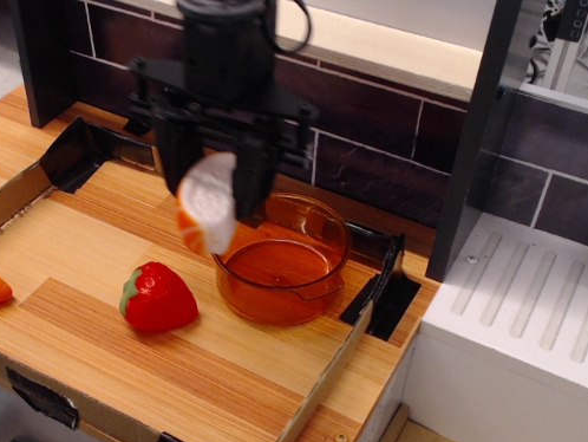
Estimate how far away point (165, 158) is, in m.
0.384
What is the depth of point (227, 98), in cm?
34.5
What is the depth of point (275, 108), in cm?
35.5
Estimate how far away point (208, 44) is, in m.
0.331
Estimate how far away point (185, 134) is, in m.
0.379
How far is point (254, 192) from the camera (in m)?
0.368
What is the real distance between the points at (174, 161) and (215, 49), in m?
0.071
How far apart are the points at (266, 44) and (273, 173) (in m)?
0.067
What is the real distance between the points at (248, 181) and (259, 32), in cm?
7.2
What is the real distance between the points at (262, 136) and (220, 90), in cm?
3.1
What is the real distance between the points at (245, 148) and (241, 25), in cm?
6.3
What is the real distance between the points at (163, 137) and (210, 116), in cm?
3.4
